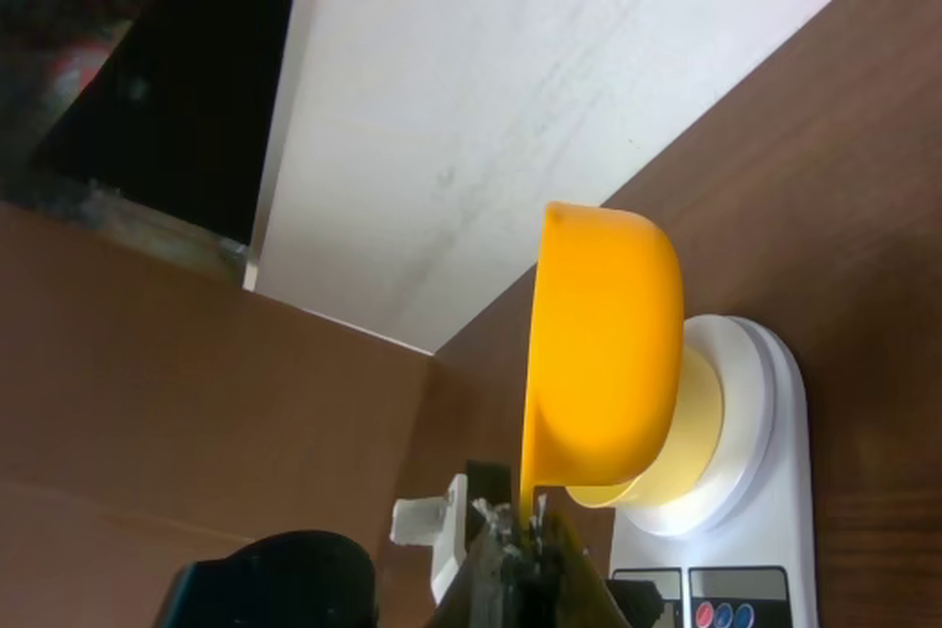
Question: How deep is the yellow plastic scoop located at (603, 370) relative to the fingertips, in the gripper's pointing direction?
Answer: About 1.8 centimetres

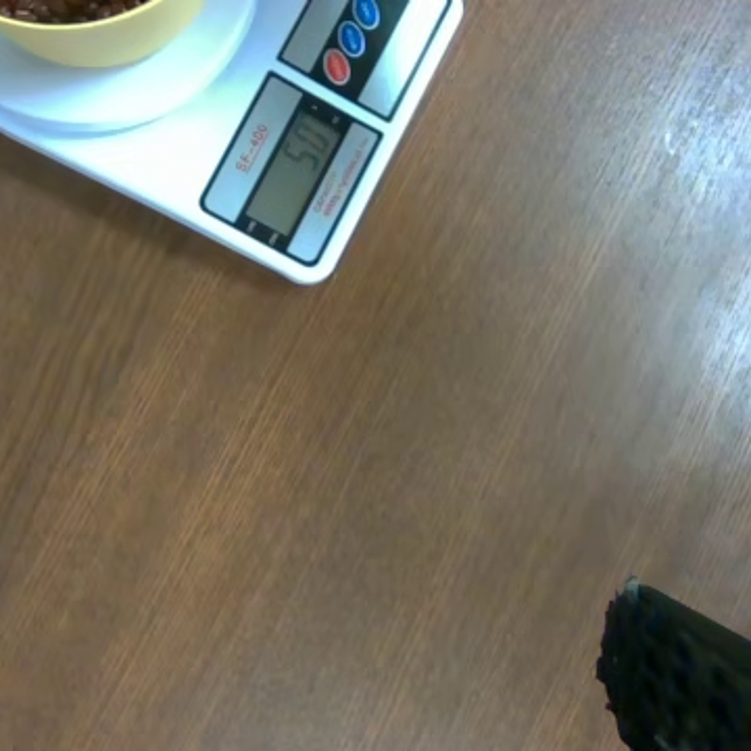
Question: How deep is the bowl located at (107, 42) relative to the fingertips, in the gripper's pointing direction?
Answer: About 19.5 centimetres

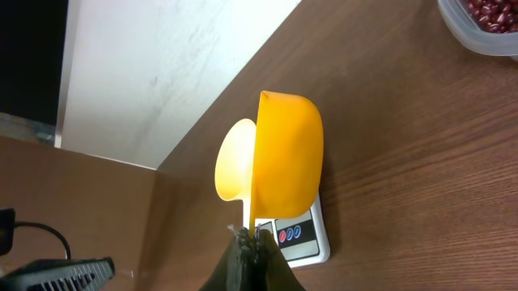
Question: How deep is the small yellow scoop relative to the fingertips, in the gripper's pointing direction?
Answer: About 2.0 centimetres

